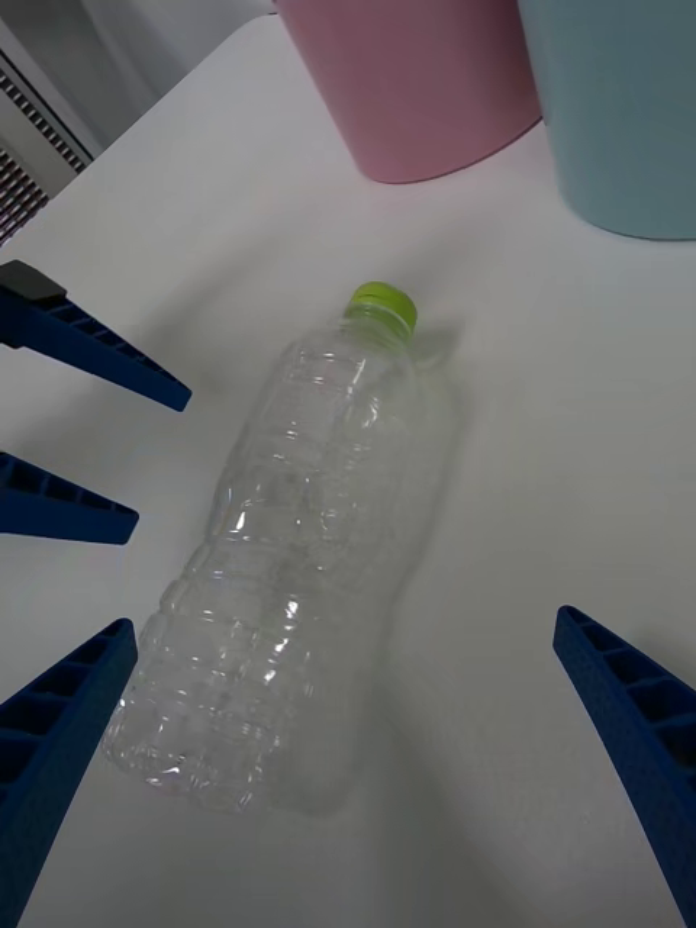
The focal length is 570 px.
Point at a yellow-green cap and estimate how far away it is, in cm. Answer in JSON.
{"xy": [376, 295], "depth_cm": 24.3}
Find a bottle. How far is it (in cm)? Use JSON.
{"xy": [267, 659], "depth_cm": 18.4}
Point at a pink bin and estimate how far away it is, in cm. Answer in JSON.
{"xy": [402, 92], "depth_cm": 31.0}
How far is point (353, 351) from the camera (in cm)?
22.0
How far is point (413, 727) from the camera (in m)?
0.187
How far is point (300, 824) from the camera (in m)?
0.187
